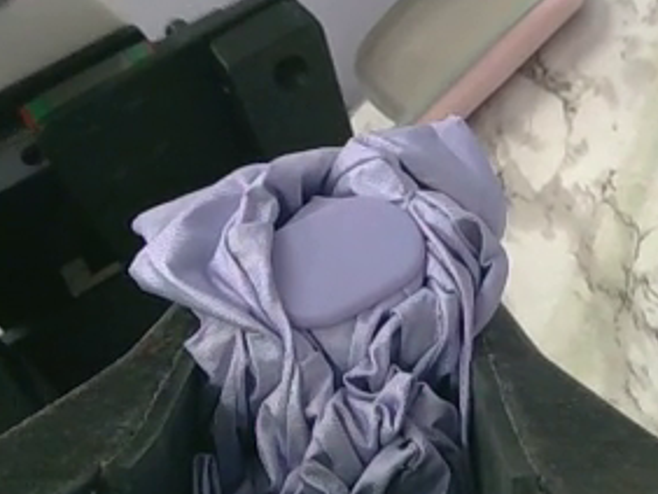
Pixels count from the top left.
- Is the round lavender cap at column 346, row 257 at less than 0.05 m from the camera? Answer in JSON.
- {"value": false}
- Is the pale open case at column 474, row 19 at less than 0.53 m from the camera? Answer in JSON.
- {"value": false}
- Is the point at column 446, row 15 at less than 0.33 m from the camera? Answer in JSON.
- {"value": false}
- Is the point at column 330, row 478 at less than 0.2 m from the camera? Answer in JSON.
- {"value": true}
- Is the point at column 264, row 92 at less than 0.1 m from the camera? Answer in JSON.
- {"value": false}
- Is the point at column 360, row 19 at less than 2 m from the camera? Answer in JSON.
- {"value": true}
